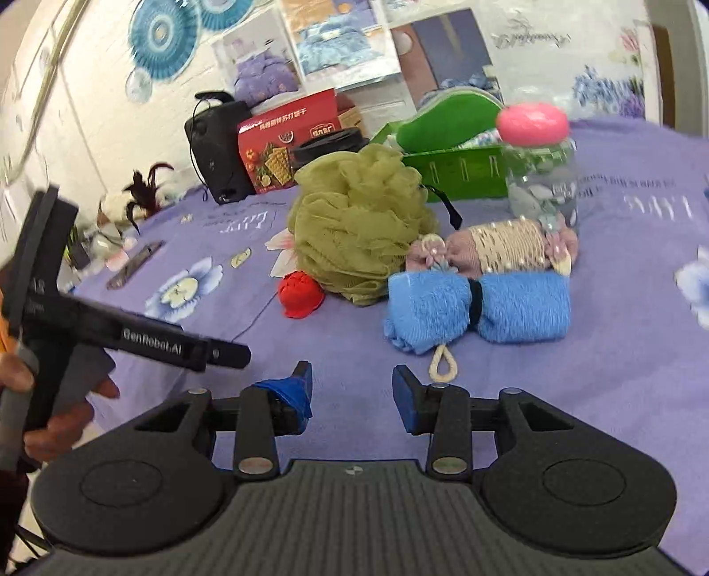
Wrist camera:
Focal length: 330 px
distance camera to the surface at (204, 261)	46.1 cm
the surface at (317, 177) / the surface at (309, 264) distance	7.4 cm
the surface at (633, 374)-to-surface at (532, 126) depth gap	7.0 cm
camera proximity the surface at (633, 221) vs the surface at (436, 70)	the surface at (633, 221)
the surface at (309, 264) camera depth	27.7 cm
depth of the surface at (317, 177)	24.2 cm
